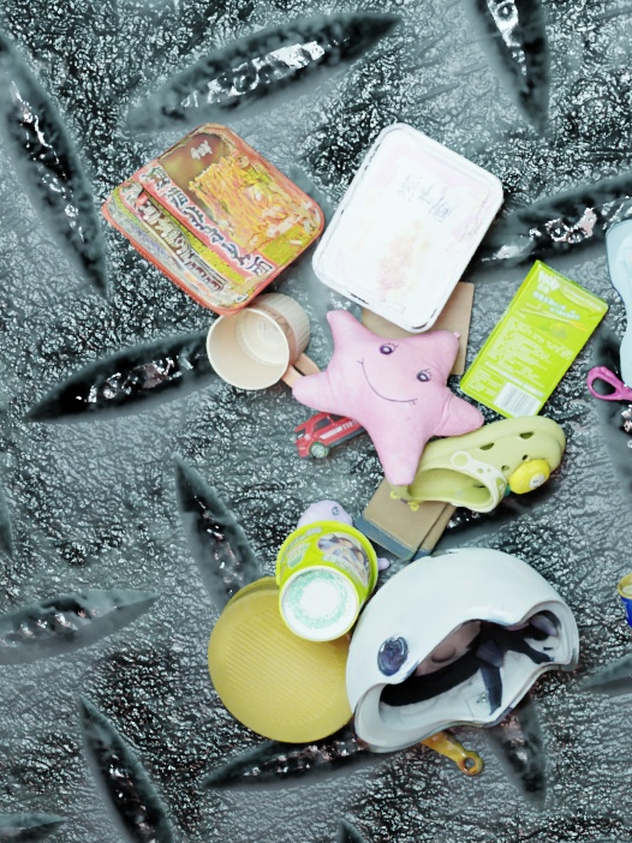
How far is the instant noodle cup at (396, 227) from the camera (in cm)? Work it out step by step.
Edge pixels: (451, 149), (362, 307)
Real span: about 18.0 cm
Span in pixels = sqrt((451 - 362)^2 + (307 - 149)^2) = 181 px
Focal length: about 1100 px
Depth = focal length * real span / span in pixels = 1100 * 18.0 / 181 = 109.4 cm
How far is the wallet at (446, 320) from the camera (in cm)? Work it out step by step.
Edge pixels: (361, 320), (470, 320)
Real span: about 11.5 cm
Span in pixels = 470 - 361 = 109 px
Depth = focal length * real span / span in pixels = 1100 * 11.5 / 109 = 116.1 cm
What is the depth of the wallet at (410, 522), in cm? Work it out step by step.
Edge pixels: (367, 503), (439, 541)
Real span: about 8.9 cm
Span in pixels = sqrt((439 - 367)^2 + (541 - 503)^2) = 81 px
Depth = focal length * real span / span in pixels = 1100 * 8.9 / 81 = 120.9 cm
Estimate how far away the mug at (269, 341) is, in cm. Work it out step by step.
Edge pixels: (207, 359), (310, 326)
Real span: about 11.1 cm
Span in pixels = sqrt((310 - 207)^2 + (359 - 326)^2) = 108 px
Depth = focal length * real span / span in pixels = 1100 * 11.1 / 108 = 113.1 cm
